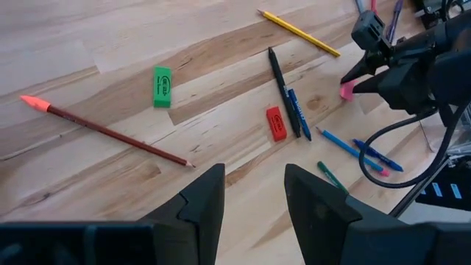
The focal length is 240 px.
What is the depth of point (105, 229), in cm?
3.5
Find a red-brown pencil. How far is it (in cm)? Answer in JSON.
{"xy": [40, 104], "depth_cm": 23.7}
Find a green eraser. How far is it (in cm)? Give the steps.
Location: (163, 72)
Edge pixels: (162, 67), (162, 107)
Apparent size = 107 - 67 = 40 px
True size: about 4.9 cm
Depth = focal length * true size / apparent size = 240 * 4.9 / 40 = 29.4 cm
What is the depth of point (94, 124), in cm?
25.7
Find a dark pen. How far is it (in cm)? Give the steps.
Location: (275, 66)
Edge pixels: (269, 47), (299, 137)
Apparent size = sqrt((299 - 269)^2 + (137 - 47)^2) = 95 px
True size: about 14.4 cm
Depth = focal length * true size / apparent size = 240 * 14.4 / 95 = 36.4 cm
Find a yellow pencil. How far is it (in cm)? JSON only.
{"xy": [272, 18], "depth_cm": 36.7}
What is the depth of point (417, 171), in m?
0.482
